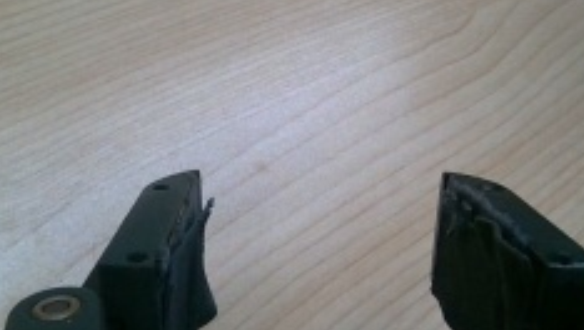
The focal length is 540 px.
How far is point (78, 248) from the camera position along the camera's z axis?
13.6cm

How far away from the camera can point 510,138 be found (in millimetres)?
199

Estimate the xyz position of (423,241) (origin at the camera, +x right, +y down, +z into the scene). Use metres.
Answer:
(0.041, 0.024, 0.172)

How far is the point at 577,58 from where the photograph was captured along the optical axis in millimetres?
226

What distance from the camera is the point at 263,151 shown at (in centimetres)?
16.4

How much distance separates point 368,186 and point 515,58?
0.09 metres

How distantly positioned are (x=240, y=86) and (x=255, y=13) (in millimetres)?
28

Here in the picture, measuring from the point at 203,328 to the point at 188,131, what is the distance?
0.06 metres

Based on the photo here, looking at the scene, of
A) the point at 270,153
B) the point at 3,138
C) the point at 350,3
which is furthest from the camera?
the point at 350,3

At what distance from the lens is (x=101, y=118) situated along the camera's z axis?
150 millimetres

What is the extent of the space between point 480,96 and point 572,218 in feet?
0.18

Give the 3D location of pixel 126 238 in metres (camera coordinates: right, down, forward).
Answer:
(-0.025, 0.011, 0.079)

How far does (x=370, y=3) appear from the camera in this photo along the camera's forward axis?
199mm

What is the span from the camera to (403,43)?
0.647ft

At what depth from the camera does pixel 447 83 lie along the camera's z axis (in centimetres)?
19.8

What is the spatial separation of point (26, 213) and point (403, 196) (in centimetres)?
11.1

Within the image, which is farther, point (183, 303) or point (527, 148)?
point (527, 148)

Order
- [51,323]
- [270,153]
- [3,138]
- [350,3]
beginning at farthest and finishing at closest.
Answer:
[350,3], [270,153], [3,138], [51,323]

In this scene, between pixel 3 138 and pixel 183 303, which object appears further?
pixel 3 138

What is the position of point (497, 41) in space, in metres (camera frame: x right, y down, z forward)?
(0.078, -0.047, 0.214)

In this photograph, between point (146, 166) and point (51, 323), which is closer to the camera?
point (51, 323)

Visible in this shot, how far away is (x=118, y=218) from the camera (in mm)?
142

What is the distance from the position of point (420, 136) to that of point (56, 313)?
142 millimetres
